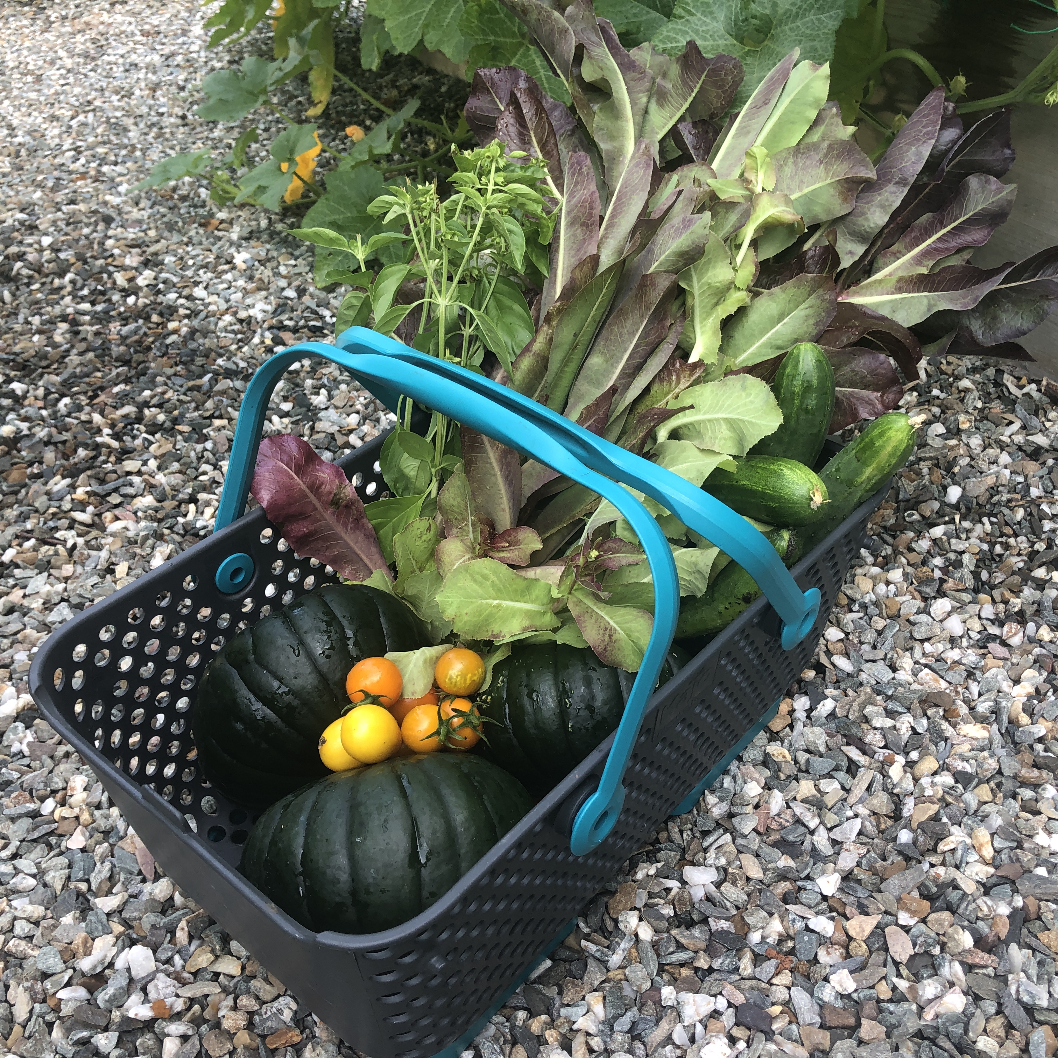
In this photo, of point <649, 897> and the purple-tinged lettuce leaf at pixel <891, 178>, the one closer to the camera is point <649, 897>.
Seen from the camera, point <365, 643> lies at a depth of 0.750 m.
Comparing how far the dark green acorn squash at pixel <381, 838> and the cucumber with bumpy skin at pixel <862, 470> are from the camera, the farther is the cucumber with bumpy skin.
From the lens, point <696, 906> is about 0.786 m away.
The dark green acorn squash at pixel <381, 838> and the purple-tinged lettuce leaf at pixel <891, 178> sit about 0.592 m from each other.
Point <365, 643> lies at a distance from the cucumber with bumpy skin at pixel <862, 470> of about 0.320 m.
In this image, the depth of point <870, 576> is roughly 0.991 m.
